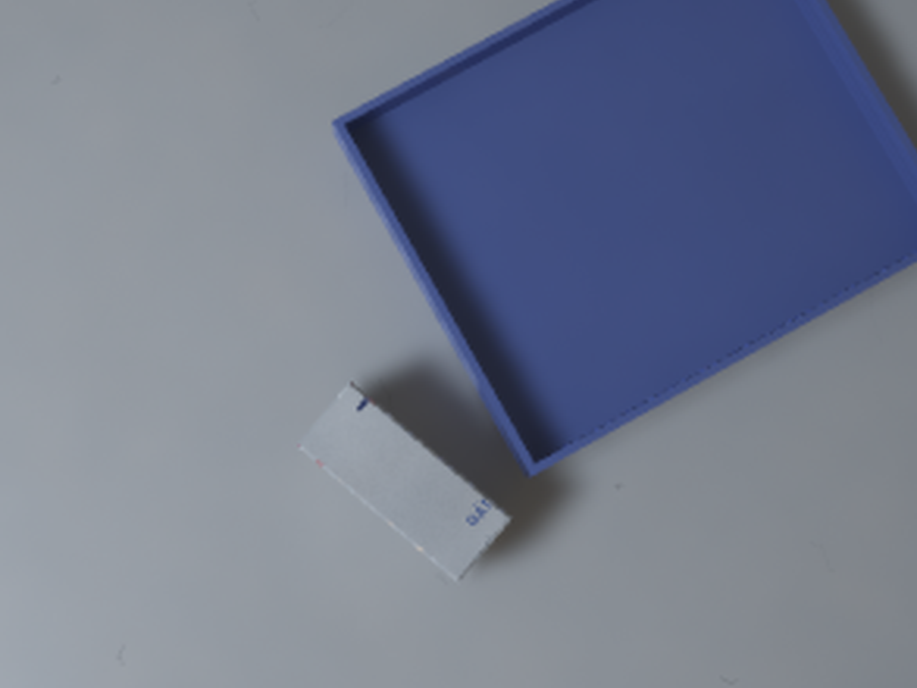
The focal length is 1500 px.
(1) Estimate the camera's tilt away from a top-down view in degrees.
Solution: 7
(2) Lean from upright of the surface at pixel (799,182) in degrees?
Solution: 90
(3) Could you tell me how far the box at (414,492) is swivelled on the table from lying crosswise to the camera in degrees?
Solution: 40
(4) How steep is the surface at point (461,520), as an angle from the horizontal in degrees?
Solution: 0
